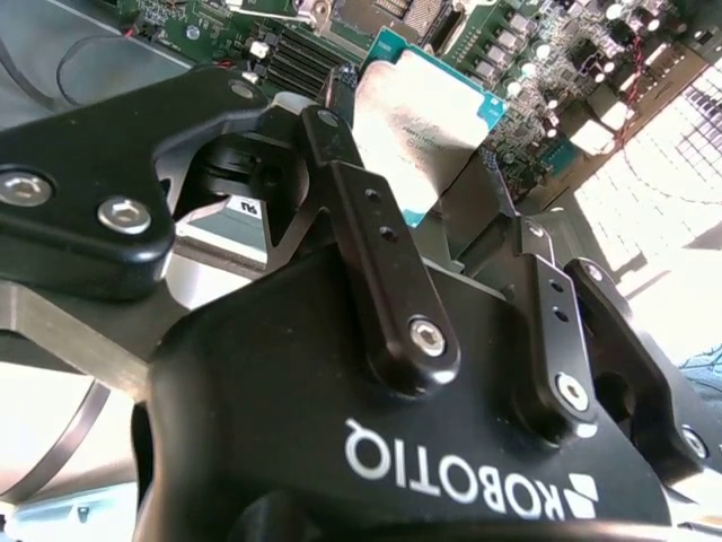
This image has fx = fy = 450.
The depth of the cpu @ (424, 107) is 0.126 meters.
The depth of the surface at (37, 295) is 0.058 meters.
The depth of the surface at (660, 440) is 0.080 meters.
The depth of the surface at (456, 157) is 0.136 meters.
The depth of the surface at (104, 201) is 0.060 meters.
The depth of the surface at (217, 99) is 0.088 meters.
